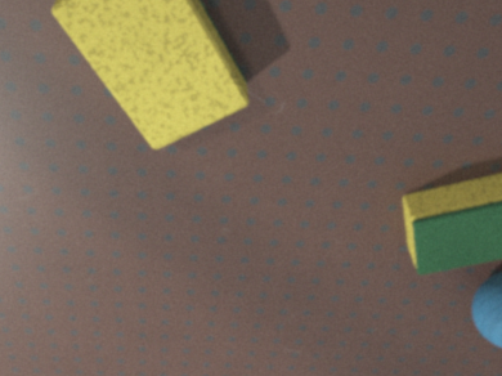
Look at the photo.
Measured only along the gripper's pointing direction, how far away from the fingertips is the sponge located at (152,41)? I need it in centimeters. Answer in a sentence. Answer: In the pointing direction, the distance still to close between the jaws and the sponge located at (152,41) is 28.2 centimeters.
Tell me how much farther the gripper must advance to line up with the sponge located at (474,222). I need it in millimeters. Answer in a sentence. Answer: Depth-wise, along the approach, the sponge located at (474,222) lies in front of the fingers by 275 millimeters.
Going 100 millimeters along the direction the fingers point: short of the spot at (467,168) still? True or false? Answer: True.
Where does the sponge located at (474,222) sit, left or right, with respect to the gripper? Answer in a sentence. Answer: Relative to the gripper, the sponge located at (474,222) is on the right.
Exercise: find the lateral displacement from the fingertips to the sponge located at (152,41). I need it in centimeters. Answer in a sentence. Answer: The TCP must translate sideways to align with the sponge located at (152,41), by 3.9 centimeters to the left.
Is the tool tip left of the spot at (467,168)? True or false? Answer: True.
